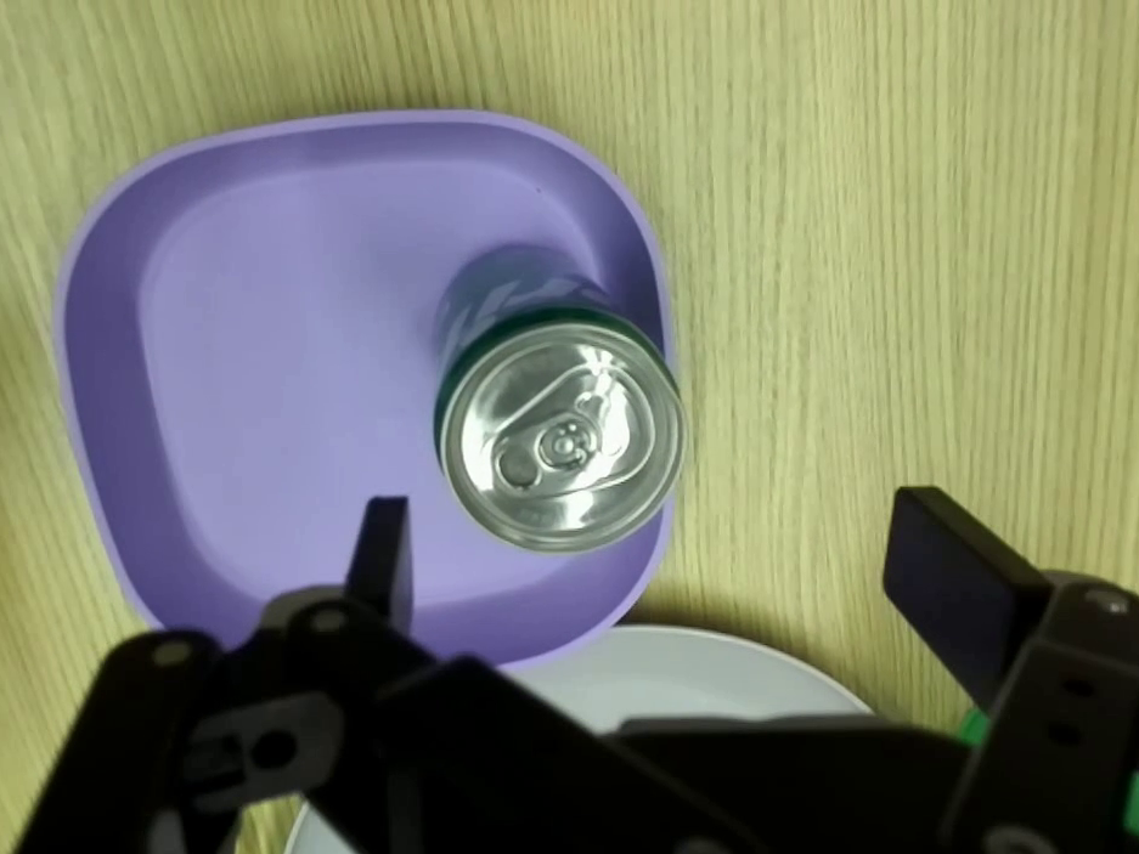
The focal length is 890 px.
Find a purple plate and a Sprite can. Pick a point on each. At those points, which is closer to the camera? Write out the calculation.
Purple plate: pixel (272, 247), depth: about 28.2 cm
Sprite can: pixel (558, 420), depth: about 18.9 cm
Comparison: 18.9 < 28.2
Answer: Sprite can
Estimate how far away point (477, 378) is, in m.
0.185
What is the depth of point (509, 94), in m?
0.272
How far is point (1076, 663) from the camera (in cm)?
9.5
